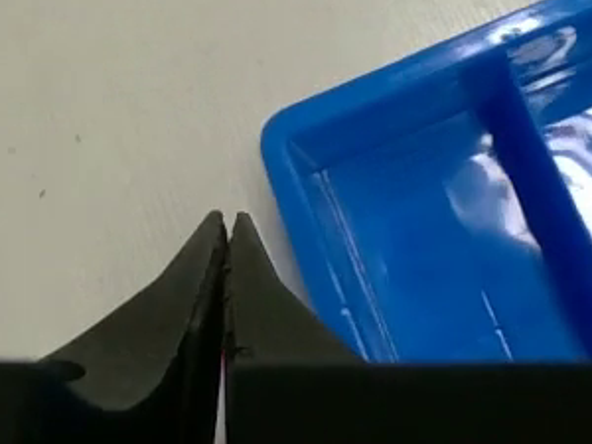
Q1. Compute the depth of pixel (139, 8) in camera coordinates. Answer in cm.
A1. Approximately 36.6 cm.

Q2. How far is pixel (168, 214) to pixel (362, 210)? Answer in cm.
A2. About 8.9 cm.

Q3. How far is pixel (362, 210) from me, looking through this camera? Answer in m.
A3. Maybe 0.337 m.

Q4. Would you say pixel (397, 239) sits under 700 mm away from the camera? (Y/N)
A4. Y

